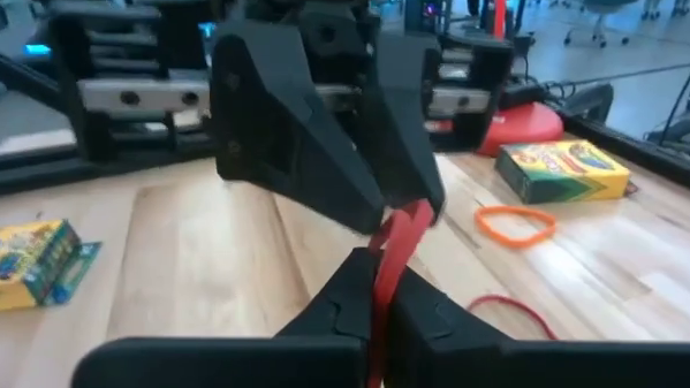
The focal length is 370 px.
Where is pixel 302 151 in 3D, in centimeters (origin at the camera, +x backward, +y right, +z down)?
(-11.3, -1.3, -1.3)

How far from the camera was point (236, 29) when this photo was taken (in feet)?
0.389

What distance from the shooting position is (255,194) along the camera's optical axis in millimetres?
386

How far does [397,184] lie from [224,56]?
0.228 ft

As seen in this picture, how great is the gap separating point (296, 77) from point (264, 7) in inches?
2.30

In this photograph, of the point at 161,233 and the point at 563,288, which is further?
the point at 161,233

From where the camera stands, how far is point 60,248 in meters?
0.297

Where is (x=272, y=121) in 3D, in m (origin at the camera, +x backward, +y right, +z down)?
(-0.131, -0.026, -0.026)

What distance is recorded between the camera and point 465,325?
6.3cm

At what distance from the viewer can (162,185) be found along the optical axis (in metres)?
0.404

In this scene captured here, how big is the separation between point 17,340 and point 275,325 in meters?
0.174

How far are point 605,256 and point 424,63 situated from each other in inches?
9.86

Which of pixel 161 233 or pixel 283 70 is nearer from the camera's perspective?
pixel 283 70

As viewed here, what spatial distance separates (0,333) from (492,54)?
351 mm

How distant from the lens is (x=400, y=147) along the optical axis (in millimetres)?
113

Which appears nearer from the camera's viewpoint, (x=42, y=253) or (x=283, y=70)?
(x=283, y=70)

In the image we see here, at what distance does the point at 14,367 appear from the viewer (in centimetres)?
22.7

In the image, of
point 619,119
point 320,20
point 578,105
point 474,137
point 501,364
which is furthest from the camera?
point 619,119

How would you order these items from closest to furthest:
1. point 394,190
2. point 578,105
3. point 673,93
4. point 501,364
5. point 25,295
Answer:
point 501,364, point 394,190, point 25,295, point 578,105, point 673,93

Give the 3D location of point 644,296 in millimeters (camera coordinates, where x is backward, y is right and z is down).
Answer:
(-260, 210, 72)

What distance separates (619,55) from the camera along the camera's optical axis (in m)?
3.575

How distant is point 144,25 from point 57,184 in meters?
0.388

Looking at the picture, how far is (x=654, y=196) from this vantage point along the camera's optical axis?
361mm
